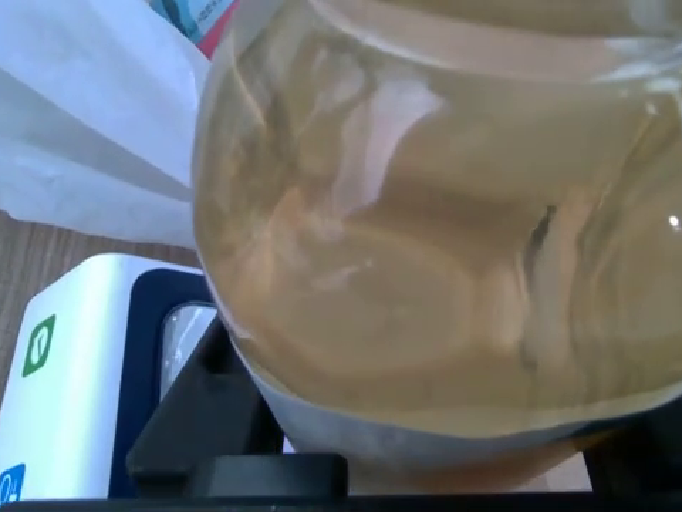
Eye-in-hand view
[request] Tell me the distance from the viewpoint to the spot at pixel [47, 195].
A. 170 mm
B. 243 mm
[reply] A. 170 mm
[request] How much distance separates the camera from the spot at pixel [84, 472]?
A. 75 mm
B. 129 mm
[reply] B. 129 mm
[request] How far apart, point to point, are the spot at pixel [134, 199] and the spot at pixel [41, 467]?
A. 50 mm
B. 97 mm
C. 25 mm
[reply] B. 97 mm
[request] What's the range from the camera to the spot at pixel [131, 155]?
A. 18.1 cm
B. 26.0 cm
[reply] A. 18.1 cm
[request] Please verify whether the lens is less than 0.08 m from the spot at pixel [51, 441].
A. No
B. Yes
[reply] A. No
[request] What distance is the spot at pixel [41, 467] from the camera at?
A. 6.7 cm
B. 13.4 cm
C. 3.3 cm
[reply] B. 13.4 cm
